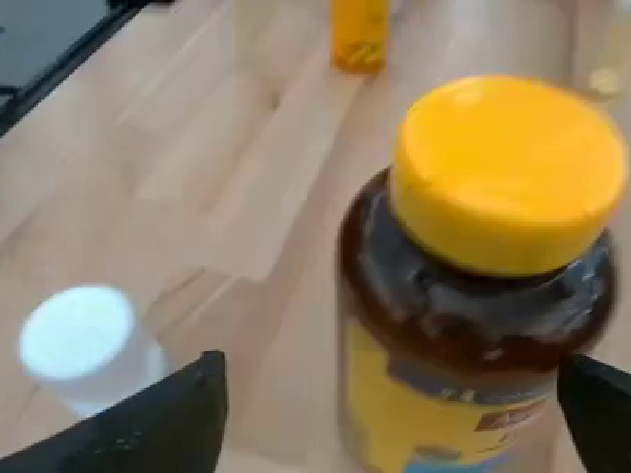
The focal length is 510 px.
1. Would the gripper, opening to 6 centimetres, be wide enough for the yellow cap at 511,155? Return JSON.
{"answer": true}
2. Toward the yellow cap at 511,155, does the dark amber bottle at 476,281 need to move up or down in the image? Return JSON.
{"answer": "up"}
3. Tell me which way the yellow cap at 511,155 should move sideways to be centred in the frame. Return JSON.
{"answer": "left"}
